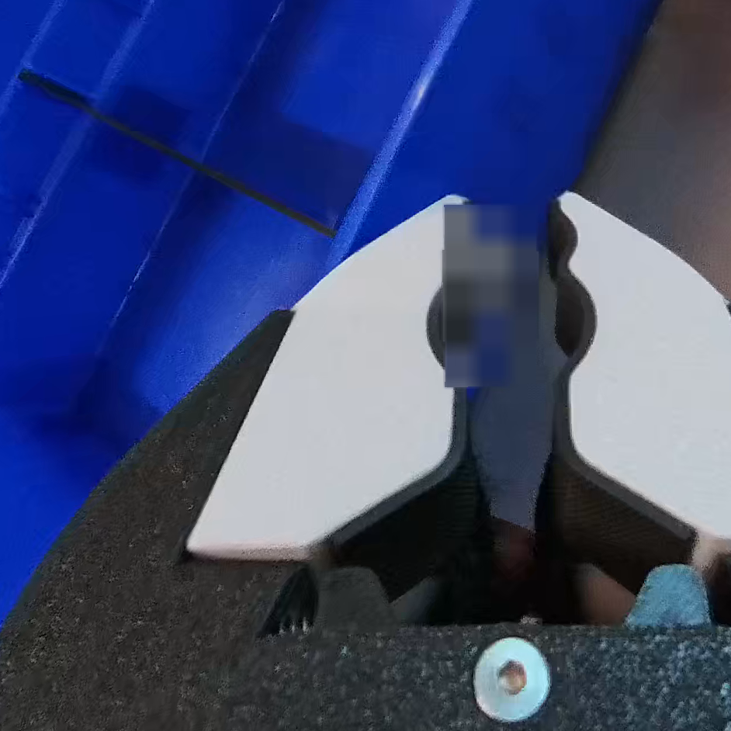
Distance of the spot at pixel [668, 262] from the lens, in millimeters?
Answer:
The spot at pixel [668, 262] sits about 93 mm away.
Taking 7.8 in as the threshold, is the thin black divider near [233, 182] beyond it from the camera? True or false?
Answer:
True
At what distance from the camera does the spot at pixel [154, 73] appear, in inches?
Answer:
10.8 in, roughly.
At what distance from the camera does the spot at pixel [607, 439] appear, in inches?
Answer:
Around 2.8 in.
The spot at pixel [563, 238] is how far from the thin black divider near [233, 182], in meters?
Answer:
Approximately 0.196 m.
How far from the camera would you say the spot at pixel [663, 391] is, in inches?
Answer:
Approximately 3.0 in.
